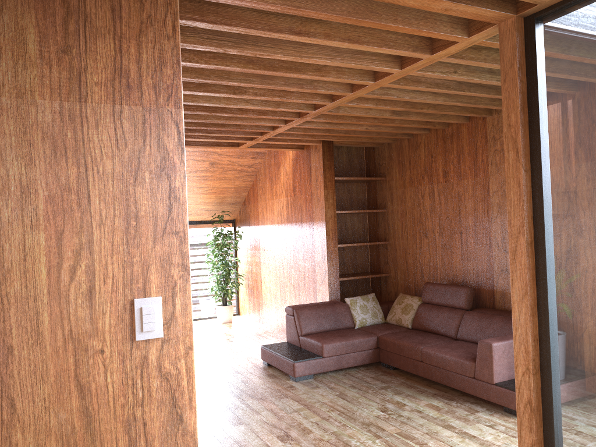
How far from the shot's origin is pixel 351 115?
171 inches

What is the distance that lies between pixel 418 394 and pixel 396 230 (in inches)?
89.7

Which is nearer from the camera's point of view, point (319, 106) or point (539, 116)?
point (539, 116)

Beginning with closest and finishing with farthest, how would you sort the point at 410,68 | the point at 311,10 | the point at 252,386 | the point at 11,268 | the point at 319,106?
the point at 11,268 → the point at 311,10 → the point at 410,68 → the point at 319,106 → the point at 252,386

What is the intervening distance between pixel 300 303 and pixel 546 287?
4.24 metres

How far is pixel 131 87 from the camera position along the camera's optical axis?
1570 mm

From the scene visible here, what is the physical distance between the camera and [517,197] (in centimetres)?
241

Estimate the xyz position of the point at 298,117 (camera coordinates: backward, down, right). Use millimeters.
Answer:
(-4373, -920, -69)

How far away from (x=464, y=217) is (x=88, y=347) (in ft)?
13.5

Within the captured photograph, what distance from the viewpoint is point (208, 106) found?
4018 millimetres

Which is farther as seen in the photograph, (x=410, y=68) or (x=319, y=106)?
(x=319, y=106)

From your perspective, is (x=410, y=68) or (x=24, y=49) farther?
(x=410, y=68)

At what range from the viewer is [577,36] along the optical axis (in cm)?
220

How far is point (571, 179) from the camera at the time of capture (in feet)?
7.38

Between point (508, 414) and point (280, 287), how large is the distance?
3.74 meters

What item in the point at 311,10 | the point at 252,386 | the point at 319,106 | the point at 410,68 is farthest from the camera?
the point at 252,386

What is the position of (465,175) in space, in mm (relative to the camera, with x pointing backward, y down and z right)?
(-4949, -489, 1529)

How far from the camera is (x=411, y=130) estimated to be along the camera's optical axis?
5276 millimetres

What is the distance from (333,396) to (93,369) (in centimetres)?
293

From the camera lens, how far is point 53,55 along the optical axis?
1473 millimetres

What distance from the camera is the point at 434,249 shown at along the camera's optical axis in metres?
5.39

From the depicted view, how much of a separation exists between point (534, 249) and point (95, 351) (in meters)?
1.92

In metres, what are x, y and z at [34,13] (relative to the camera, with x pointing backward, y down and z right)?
(-1.45, -0.60, -0.77)
